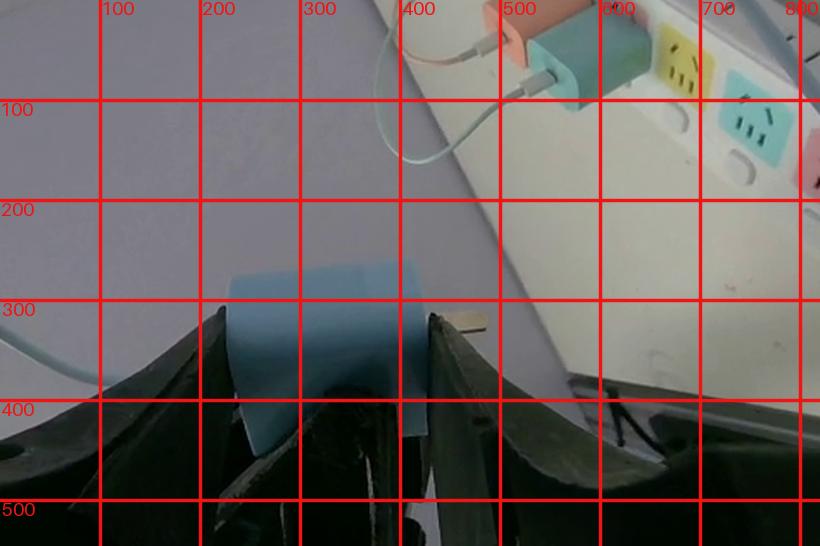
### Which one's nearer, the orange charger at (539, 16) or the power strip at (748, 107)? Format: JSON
{"answer": "power strip"}

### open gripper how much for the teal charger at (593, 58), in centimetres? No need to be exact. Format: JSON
{"answer_cm": 4}

